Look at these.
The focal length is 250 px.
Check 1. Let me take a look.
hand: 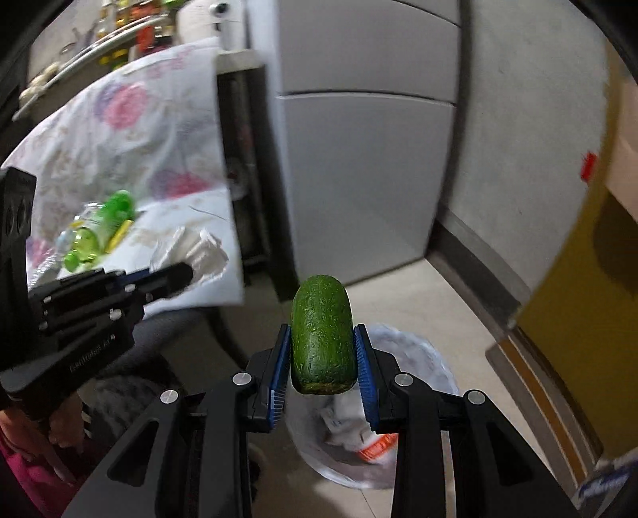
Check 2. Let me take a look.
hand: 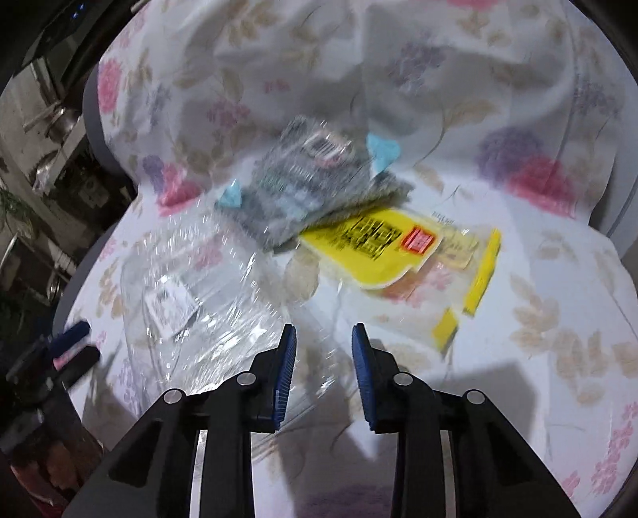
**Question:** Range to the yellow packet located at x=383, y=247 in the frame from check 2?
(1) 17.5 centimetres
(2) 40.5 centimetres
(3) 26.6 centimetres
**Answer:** (1) 17.5 centimetres

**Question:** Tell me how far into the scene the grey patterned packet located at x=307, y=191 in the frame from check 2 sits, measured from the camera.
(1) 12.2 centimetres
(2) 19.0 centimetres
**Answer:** (2) 19.0 centimetres

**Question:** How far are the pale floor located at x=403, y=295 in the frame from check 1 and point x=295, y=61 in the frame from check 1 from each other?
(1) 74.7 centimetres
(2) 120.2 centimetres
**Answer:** (1) 74.7 centimetres

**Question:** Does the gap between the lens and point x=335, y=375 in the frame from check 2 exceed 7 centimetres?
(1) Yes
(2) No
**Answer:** (1) Yes

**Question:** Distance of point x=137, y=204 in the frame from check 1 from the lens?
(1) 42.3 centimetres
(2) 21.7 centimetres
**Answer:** (1) 42.3 centimetres

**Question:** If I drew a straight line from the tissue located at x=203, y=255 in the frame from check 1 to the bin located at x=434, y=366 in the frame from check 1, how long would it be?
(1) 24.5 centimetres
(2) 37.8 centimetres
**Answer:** (2) 37.8 centimetres

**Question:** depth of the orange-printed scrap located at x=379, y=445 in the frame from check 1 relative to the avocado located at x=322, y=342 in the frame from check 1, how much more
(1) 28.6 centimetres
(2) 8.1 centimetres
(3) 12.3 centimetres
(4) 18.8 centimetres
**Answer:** (1) 28.6 centimetres

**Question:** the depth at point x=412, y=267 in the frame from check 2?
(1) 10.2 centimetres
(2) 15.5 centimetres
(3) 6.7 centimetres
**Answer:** (2) 15.5 centimetres

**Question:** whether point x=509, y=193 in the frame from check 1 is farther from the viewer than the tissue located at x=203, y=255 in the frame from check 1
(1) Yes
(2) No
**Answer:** (1) Yes

